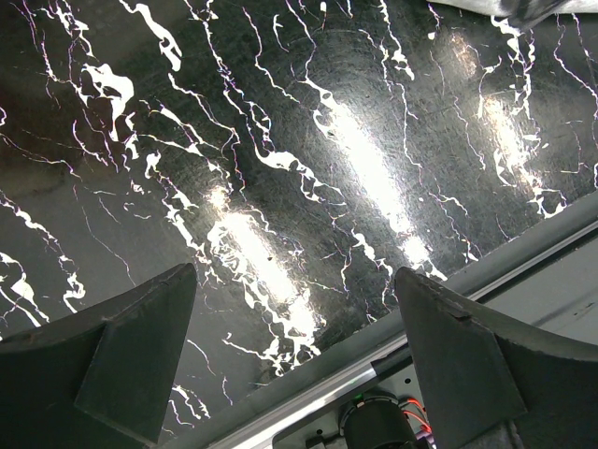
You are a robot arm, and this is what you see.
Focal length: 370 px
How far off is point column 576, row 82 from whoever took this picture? 12.2 inches
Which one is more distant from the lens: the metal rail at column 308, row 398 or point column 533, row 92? the metal rail at column 308, row 398
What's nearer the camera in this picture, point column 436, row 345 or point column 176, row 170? point column 436, row 345
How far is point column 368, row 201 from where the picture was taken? 12.5 inches
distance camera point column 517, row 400 2.7 inches
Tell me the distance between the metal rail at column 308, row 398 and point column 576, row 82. 14.9 inches
